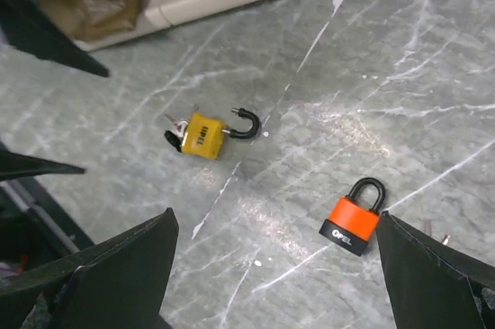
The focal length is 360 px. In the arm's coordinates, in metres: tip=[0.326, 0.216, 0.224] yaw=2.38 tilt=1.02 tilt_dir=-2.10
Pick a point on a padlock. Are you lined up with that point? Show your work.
Padlock: at (350, 225)
Spot straight below the gripper: (358, 217)
Error right in the image ≈ -0.007 m
Error up in the image ≈ -0.007 m
Image right, in the arm's axes = (cos(yaw), sin(yaw)) = (cos(2.38), sin(2.38)) = (-0.724, 0.690)
Image up, in the arm's axes = (-sin(yaw), cos(yaw)) = (-0.690, -0.724)
Move = error right × image right + error up × image up = -0.007 × (-0.724, 0.690) + (-0.007) × (-0.690, -0.724) = (0.010, 0.000) m
Target = tip + move = (0.326, 0.216) + (0.010, 0.000) = (0.336, 0.216) m
Length of the move = √(0.010² + 0.000²) = 0.010 m
Lined up (within 0.02 m)? 0.010 < 0.02, so yes
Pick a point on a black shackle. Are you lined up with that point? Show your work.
Black shackle: at (366, 182)
Spot straight below the gripper: (358, 217)
Error right in the image ≈ 0.006 m
Error up in the image ≈ 0.034 m
Image right, in the arm's axes = (cos(yaw), sin(yaw)) = (cos(2.38), sin(2.38)) = (-0.724, 0.690)
Image up, in the arm's axes = (-sin(yaw), cos(yaw)) = (-0.690, -0.724)
Move = error right × image right + error up × image up = 0.006 × (-0.724, 0.690) + 0.034 × (-0.690, -0.724) = (-0.028, -0.020) m
Target = tip + move = (0.326, 0.216) + (-0.028, -0.020) = (0.298, 0.196) m
Length of the move = √((-0.028)² + (-0.020)²) = 0.034 m
Lined up (within 0.02 m)? 0.034 ≥ 0.02, so no
